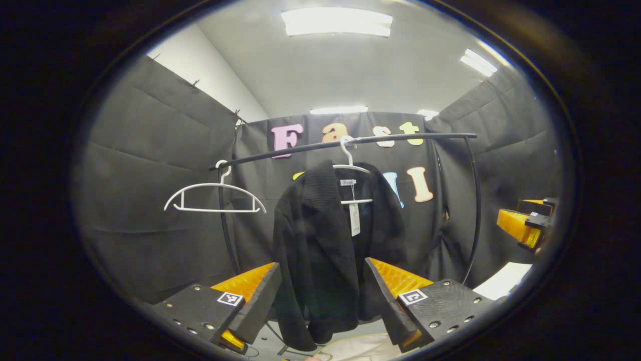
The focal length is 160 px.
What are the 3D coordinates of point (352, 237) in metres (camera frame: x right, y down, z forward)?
(0.094, 0.179, 0.432)

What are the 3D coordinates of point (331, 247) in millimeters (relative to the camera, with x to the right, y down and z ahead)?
(21, 142, 287)

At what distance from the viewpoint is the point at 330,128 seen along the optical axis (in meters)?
1.297

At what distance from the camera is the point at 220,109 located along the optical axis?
108.1 centimetres

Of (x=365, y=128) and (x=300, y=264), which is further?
(x=365, y=128)

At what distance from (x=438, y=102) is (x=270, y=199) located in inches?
125.82

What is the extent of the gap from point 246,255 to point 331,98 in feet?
9.363

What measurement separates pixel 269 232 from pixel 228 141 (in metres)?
0.922

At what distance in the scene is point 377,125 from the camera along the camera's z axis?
3.901 feet

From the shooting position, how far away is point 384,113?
1.201 meters

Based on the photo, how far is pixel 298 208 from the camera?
30.7 cm

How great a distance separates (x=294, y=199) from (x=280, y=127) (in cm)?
120.1

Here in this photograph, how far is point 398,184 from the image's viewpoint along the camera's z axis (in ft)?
3.245

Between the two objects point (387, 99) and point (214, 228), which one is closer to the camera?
point (214, 228)

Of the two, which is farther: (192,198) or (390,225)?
(192,198)

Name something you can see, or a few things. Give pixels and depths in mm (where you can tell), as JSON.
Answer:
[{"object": "black rail", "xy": [350, 143], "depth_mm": 436}, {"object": "empty white hanger", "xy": [213, 195]}, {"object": "black jacket", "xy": [325, 245], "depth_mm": 290}]

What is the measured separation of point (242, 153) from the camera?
1246 mm

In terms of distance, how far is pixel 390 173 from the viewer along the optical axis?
1023mm
